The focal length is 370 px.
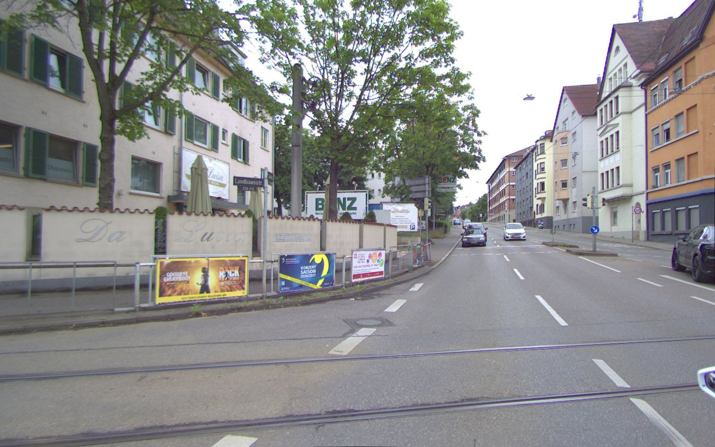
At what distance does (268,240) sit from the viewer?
11.6 metres

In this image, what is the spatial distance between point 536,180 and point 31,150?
68270 millimetres

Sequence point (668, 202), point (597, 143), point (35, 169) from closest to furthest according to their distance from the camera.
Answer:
point (35, 169) < point (668, 202) < point (597, 143)

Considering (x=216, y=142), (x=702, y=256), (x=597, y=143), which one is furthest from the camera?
(x=597, y=143)

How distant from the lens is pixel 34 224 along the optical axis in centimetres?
906

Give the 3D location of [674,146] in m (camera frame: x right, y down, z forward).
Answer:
(24.02, -5.85, 28.05)

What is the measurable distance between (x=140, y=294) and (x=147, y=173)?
33.7 feet

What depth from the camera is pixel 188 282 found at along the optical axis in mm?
7543

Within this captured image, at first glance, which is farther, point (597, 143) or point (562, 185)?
point (562, 185)

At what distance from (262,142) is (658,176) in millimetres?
32079

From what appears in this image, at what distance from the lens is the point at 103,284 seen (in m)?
9.19

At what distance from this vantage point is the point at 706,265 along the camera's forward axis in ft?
32.7

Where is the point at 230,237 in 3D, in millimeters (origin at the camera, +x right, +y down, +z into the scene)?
(-3836, 327, 10855)

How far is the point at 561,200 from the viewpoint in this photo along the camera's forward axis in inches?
2119

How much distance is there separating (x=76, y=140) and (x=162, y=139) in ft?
13.9

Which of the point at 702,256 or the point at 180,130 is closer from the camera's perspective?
the point at 702,256

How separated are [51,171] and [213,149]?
9.16 metres

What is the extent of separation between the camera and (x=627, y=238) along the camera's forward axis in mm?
31062

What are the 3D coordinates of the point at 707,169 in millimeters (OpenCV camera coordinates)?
(23324, -3670, 24617)

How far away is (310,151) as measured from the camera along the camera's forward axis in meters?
38.8

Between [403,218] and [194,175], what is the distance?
1517 cm

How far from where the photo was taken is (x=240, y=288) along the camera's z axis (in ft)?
26.9

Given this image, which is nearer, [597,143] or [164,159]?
[164,159]
